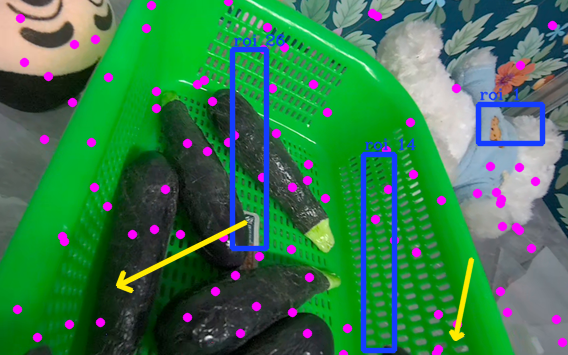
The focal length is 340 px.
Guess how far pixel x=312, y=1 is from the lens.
Roughly 46.9 centimeters.
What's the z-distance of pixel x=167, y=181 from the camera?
Roughly 21.1 centimeters.
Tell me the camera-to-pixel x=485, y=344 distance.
Roughly 21.2 centimeters.
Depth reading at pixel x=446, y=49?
Roughly 59.8 centimeters.
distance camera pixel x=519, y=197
Roughly 50.0 centimeters.
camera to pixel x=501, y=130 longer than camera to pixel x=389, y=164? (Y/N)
Y.
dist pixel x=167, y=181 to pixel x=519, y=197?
Roughly 47.3 centimeters.
